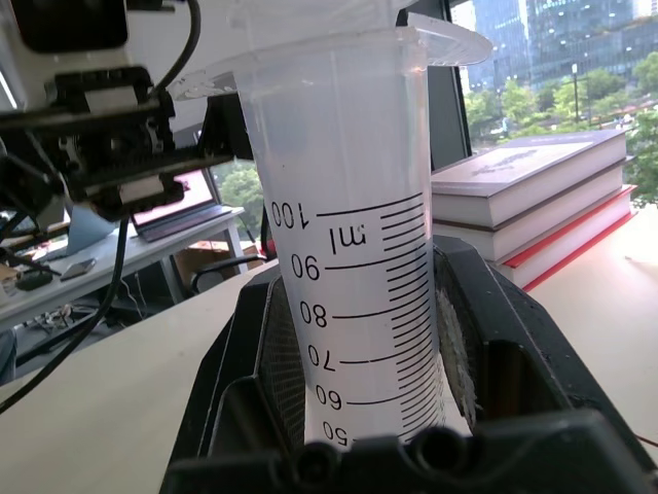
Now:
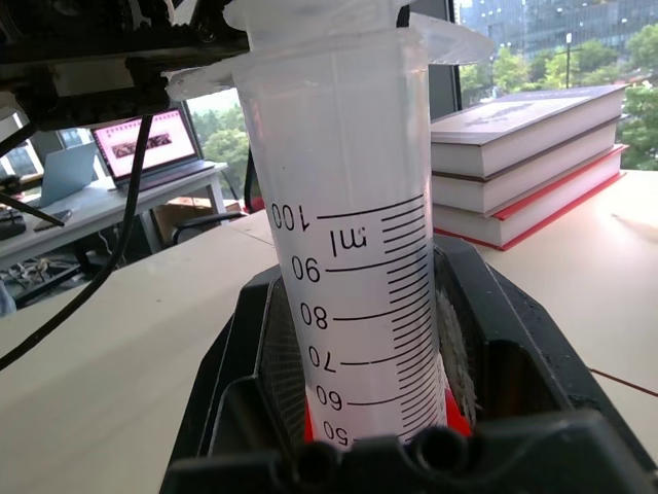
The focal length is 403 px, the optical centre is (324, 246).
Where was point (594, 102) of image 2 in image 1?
[598, 146]
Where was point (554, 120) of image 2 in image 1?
[559, 167]
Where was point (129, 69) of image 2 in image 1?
moved
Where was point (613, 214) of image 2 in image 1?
[626, 257]
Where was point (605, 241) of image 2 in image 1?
[620, 286]
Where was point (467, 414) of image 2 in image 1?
on the gripper
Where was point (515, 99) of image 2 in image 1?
[521, 144]
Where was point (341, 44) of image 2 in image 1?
moved
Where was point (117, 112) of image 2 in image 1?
moved
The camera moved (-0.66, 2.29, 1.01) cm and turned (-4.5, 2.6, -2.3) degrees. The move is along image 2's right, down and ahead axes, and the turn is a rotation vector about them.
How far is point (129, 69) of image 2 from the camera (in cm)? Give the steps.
Match in image 1: it moved, so can't triangulate
Depth by eye ≈ 10.0 cm
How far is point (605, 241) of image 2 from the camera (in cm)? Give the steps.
Match in image 1: (620, 286)
Lens distortion: small
Corrected for the turn = (620, 286) rotated by (4.5, -2.6, 2.3) degrees = (590, 265)
Disparity in y = 265 − 241 = 24 px
Pixels from centre = 265 − 246 = 19 px
Depth = (focal length × move down − pixels from centre × move ahead) / disparity = (403 × 2.29 − 19 × 1.01) / 24 = (922.87 − 19.19) / 24 = 903.68 / 24 = 37.7 cm
